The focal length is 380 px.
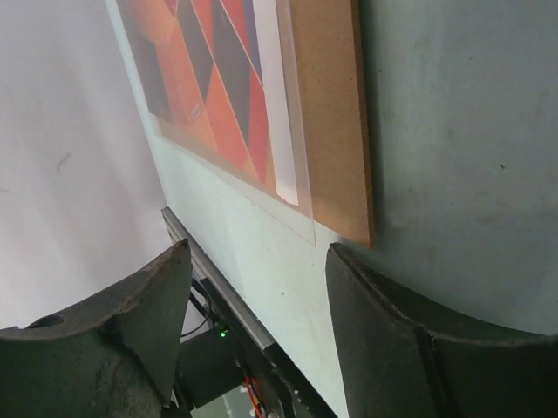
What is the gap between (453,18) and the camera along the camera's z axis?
0.076 m

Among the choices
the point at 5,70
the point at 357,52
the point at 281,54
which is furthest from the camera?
the point at 5,70

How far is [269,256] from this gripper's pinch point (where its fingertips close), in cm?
7.3

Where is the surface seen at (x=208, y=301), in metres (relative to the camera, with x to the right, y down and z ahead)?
(-0.076, 0.099, 0.398)

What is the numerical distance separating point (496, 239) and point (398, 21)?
2.15 inches

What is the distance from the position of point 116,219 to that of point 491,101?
58.9 cm

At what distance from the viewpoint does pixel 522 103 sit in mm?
71

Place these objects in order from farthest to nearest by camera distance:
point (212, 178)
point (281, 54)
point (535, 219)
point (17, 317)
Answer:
point (17, 317)
point (212, 178)
point (281, 54)
point (535, 219)

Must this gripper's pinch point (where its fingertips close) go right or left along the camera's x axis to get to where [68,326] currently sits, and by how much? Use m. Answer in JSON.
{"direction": "left", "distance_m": 0.031}

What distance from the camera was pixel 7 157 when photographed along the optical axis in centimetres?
48.6

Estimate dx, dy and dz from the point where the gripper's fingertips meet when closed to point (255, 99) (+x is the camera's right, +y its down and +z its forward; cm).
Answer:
(-0.1, -6.3, 0.9)

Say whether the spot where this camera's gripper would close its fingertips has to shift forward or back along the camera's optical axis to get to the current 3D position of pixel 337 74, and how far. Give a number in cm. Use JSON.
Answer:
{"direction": "back", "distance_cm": 4.2}

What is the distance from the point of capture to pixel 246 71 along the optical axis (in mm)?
157

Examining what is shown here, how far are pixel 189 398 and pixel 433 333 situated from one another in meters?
0.325

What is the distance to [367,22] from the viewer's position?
0.095m

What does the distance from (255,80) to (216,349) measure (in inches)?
11.00

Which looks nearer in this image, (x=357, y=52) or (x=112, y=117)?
(x=357, y=52)

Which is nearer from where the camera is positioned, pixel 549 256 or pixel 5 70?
pixel 549 256

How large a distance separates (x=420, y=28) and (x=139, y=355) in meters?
0.096

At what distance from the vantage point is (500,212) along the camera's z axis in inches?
3.24

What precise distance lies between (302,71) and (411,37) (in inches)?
1.68

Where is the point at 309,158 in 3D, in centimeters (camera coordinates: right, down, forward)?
(1.1, -1.8, 13.7)

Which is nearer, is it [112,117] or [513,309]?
[513,309]

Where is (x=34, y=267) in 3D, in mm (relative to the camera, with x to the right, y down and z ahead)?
(-369, 89, 546)

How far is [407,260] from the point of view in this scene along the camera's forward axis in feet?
0.374

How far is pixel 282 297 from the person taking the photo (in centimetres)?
22.6

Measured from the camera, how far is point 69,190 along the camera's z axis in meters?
0.535
